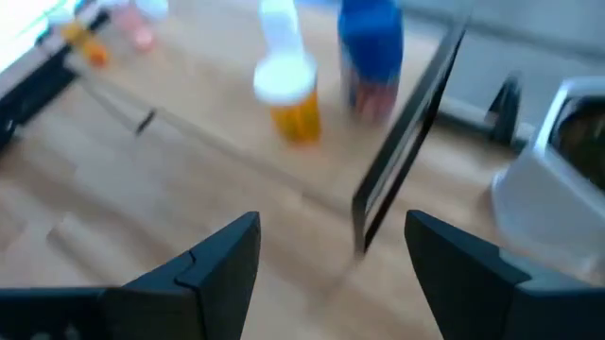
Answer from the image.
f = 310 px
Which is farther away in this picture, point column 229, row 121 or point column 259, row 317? Point column 259, row 317
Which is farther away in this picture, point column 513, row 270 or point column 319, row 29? Point column 319, row 29
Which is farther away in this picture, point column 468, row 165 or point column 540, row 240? Point column 468, row 165
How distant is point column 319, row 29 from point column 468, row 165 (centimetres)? 25.3 centimetres
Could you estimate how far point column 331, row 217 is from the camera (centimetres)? 38.9 centimetres
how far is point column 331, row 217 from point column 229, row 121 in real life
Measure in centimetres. 17.9 centimetres
